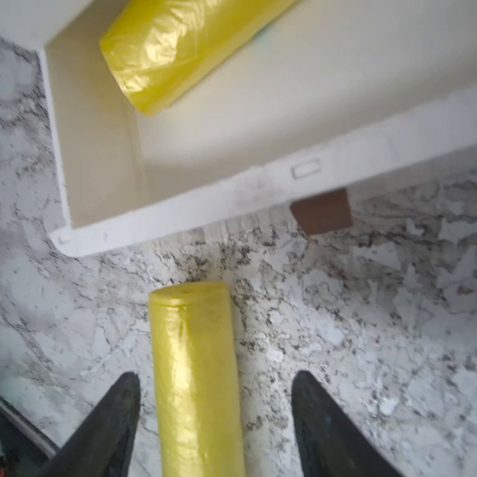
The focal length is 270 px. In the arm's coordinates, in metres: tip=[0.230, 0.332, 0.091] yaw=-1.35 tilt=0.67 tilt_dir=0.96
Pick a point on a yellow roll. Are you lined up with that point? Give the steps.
Yellow roll: at (189, 310)
Where the gripper would land if lowered straight down: (271, 326)
Offset right in the picture ≈ -0.033 m
Offset up in the picture ≈ 0.014 m
Picture right, in the arm's axes = (cos(yaw), sin(yaw)) = (cos(-1.35), sin(-1.35)) = (0.219, -0.976)
Picture up, in the arm's axes = (-sin(yaw), cos(yaw)) = (0.976, 0.219)
Move = offset right × picture right + offset up × picture up = -0.033 × (0.219, -0.976) + 0.014 × (0.976, 0.219) = (0.006, 0.035) m
Goal = tip + move = (0.230, 0.332) + (0.006, 0.035) = (0.236, 0.367) m
Distance to move = √(0.006² + 0.035²) = 0.036 m
Lined up (within 0.02 m)? 0.036 ≥ 0.02, so no
